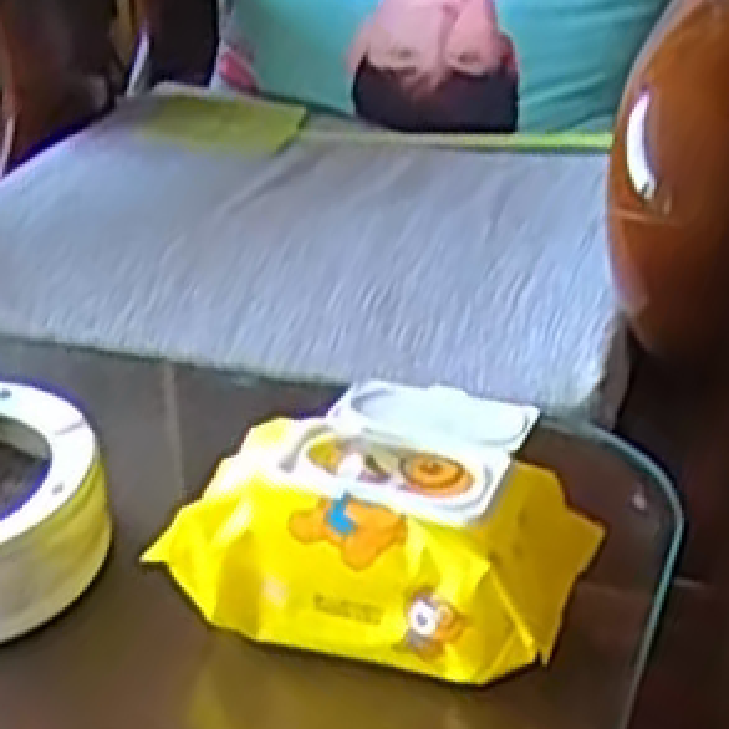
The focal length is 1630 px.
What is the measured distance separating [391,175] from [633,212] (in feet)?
1.217

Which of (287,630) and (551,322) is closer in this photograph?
(287,630)

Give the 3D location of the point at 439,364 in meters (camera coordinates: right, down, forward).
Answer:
(0.049, 0.000, 1.061)

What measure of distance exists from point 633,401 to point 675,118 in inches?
7.60

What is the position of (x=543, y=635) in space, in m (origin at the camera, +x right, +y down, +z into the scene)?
(0.072, 0.110, 0.657)

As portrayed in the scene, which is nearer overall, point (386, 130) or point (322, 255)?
point (322, 255)

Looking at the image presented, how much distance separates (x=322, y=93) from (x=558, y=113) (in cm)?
23.1

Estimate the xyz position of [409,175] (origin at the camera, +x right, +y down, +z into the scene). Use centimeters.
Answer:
(3.6, -15.0, 130.0)

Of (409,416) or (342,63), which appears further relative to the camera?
(342,63)

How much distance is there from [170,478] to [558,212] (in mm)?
449

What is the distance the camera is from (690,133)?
3.434 ft

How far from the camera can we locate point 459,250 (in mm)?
1166

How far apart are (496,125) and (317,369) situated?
0.380 m

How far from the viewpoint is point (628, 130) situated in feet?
3.312

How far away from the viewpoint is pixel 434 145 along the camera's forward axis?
1.384 metres

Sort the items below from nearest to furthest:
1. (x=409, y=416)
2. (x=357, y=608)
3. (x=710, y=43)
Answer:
(x=357, y=608) < (x=409, y=416) < (x=710, y=43)

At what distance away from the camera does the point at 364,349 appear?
1072 mm

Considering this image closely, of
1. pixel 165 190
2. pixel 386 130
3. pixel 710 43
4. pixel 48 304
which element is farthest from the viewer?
pixel 386 130

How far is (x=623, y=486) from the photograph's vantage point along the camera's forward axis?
77.0 centimetres

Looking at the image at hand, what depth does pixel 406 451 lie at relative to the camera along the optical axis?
69.0 centimetres

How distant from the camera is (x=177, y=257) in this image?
1181mm

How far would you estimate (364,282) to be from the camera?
1135mm

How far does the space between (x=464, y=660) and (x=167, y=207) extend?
2.167 feet
